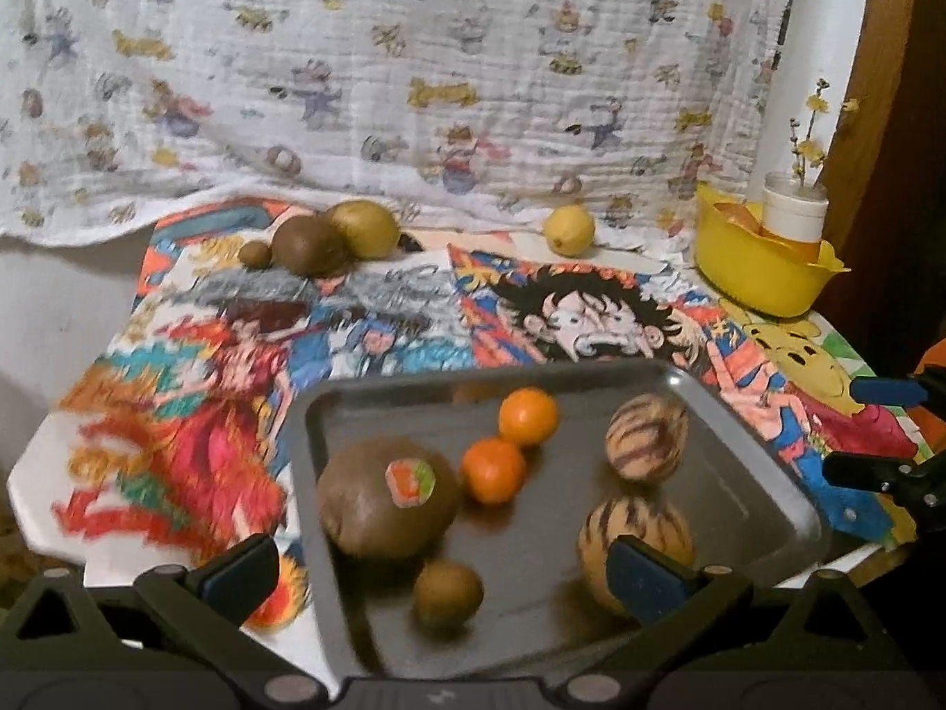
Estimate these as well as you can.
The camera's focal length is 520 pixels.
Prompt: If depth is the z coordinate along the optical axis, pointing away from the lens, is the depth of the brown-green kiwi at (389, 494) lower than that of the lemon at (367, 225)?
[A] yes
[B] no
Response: A

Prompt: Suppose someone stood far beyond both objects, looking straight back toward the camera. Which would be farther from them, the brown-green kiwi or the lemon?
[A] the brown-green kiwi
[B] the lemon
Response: A

